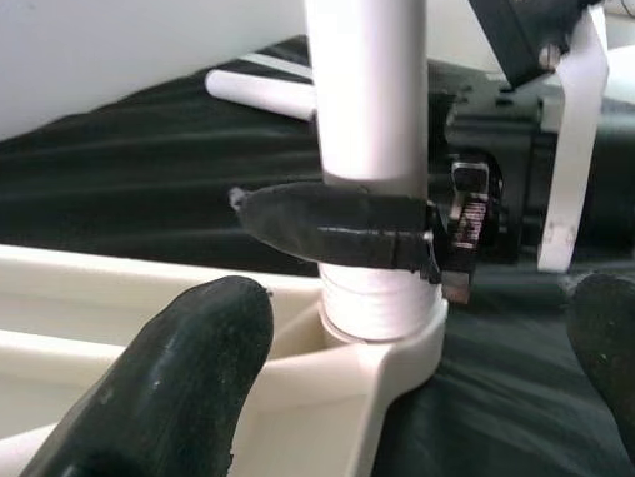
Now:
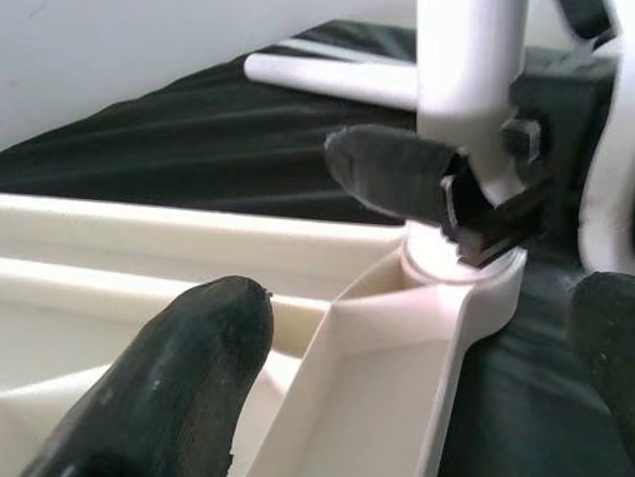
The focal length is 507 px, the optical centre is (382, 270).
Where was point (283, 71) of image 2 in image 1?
[246, 89]
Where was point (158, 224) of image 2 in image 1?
[97, 268]
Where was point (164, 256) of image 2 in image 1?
[104, 302]
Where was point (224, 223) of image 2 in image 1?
[171, 271]
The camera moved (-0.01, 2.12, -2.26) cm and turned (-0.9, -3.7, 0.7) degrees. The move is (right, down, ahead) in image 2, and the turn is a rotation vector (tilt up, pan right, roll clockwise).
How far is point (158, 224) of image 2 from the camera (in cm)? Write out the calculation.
Same point in image 1: (97, 268)
Lens distortion: small
With the camera's turn undone = (97, 268) rotated by (0.9, 3.7, -0.7) degrees = (139, 263)
Disparity in y = 263 - 224 = 39 px
Pixels from centre = 263 - 270 = -7 px
Depth = (focal length * move down - pixels from centre * move ahead) / disparity = (507 * 2.12 - (-7) * (-2.26)) / 39 = (1074.84 - 15.82) / 39 = 1059.02 / 39 = 27.2 cm
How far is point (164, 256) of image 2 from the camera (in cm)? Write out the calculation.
Same point in image 1: (104, 302)
Lens distortion: small
With the camera's turn undone = (104, 302) rotated by (0.9, 3.7, -0.7) degrees = (146, 296)
Disparity in y = 296 - 256 = 40 px
Pixels from centre = 296 - 270 = 26 px
Depth = (focal length * move down - pixels from centre * move ahead) / disparity = (507 * 2.12 - 26 * (-2.26)) / 40 = (1074.84 - (-58.76)) / 40 = 1133.6 / 40 = 28.3 cm
